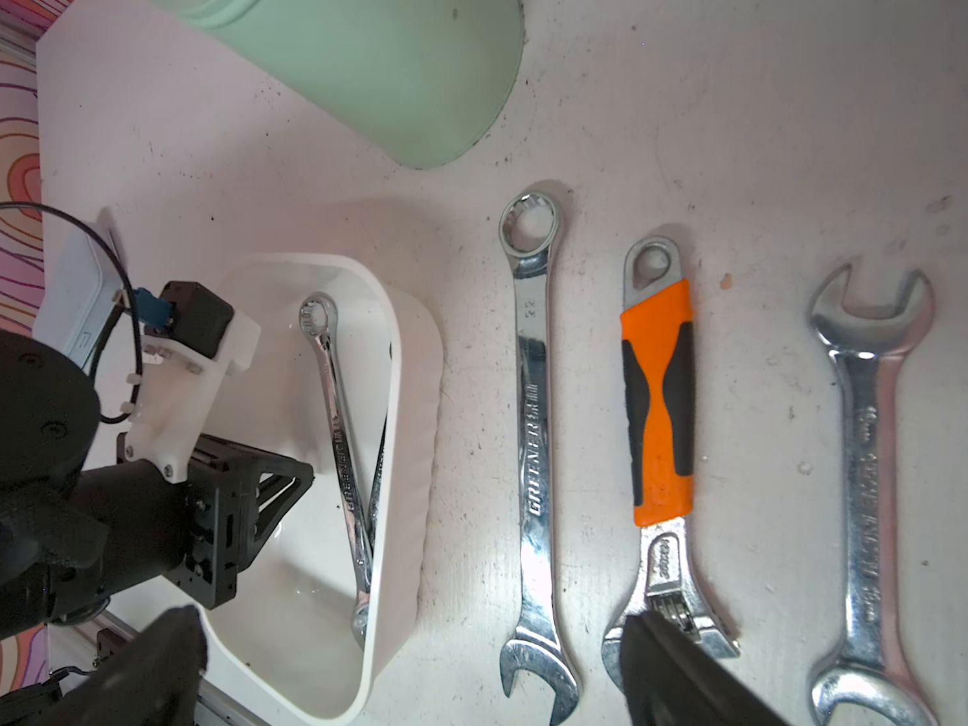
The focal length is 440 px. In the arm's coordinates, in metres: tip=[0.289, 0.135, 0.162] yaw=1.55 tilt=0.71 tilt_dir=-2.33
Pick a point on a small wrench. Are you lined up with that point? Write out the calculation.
Small wrench: pixel (659, 374)
Spot straight below the gripper: (587, 493)
Offset right in the image ≈ 0.034 m
Offset up in the image ≈ 0.057 m
Image right, in the arm's axes = (cos(yaw), sin(yaw)) = (cos(1.55), sin(1.55)) = (0.021, 1.000)
Image up, in the arm's axes = (-sin(yaw), cos(yaw)) = (-1.000, 0.021)
Move = offset right · image right + offset up · image up = 0.034 · (0.021, 1.000) + 0.057 · (-1.000, 0.021) = (-0.056, 0.035) m
Goal = tip + move = (0.289, 0.135) + (-0.056, 0.035) = (0.233, 0.170) m
Length of the move = √((-0.056)² + 0.035²) = 0.066 m
Lined up (within 0.02 m)? 0.066 ≥ 0.02, so no
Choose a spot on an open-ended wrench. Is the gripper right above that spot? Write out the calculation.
Open-ended wrench: pixel (534, 651)
Spot straight below the gripper: (587, 493)
Offset right in the image ≈ -0.026 m
Offset up in the image ≈ -0.085 m
Image right, in the arm's axes = (cos(yaw), sin(yaw)) = (cos(1.55), sin(1.55)) = (0.021, 1.000)
Image up, in the arm's axes = (-sin(yaw), cos(yaw)) = (-1.000, 0.021)
Move = offset right · image right + offset up · image up = -0.026 · (0.021, 1.000) + (-0.085) · (-1.000, 0.021) = (0.084, -0.028) m
Goal = tip + move = (0.289, 0.135) + (0.084, -0.028) = (0.373, 0.107) m
Length of the move = √(0.084² + (-0.028)²) = 0.089 m
Lined up (within 0.02 m)? 0.089 ≥ 0.02, so no
